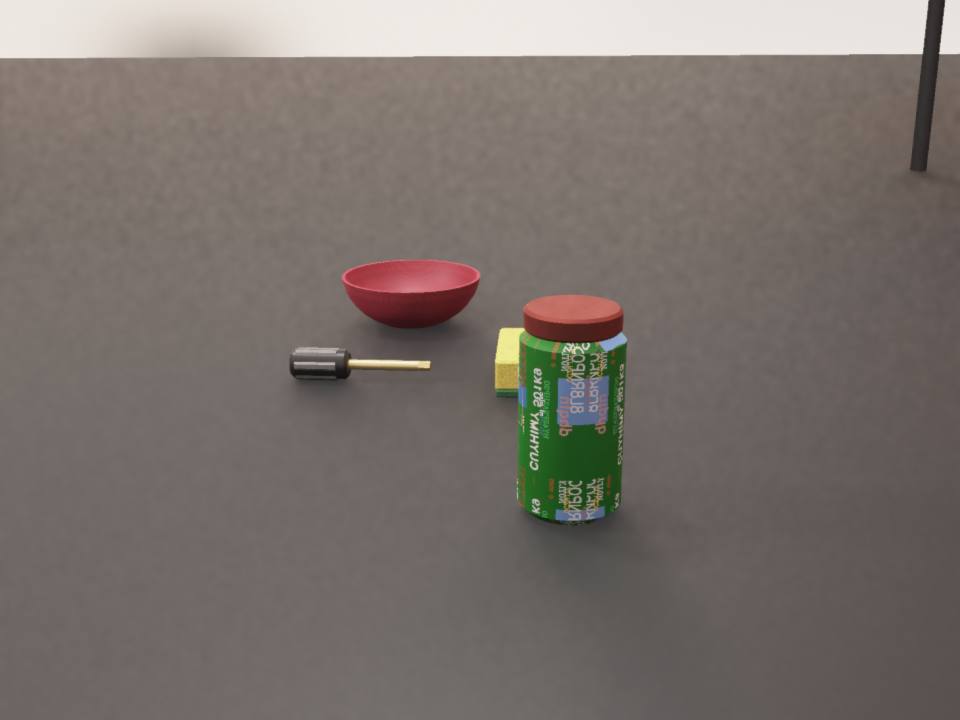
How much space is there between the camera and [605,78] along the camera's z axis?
13.497ft

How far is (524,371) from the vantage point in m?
0.74

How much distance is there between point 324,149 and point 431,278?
1.24 meters

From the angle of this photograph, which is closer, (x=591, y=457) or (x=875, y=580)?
(x=875, y=580)

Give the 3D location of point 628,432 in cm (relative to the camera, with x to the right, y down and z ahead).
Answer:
(11.4, 5.6, 90.9)

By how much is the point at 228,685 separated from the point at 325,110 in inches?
106.11

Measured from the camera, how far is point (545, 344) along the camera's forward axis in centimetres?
72.1

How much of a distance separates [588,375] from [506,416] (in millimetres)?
231

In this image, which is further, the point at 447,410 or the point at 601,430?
the point at 447,410

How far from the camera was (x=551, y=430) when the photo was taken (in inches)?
28.80

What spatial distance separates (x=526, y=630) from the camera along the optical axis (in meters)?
0.63

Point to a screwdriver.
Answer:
(341, 364)

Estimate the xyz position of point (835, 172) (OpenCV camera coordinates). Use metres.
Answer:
(0.634, -0.335, 2.118)

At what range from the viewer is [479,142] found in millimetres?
2517

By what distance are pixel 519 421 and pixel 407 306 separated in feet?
1.32

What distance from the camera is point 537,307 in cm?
73.8

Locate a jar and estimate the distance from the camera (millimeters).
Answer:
(571, 408), 724 millimeters

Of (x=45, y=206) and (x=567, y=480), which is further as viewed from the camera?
(x=45, y=206)

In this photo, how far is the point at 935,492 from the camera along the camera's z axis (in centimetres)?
80.1
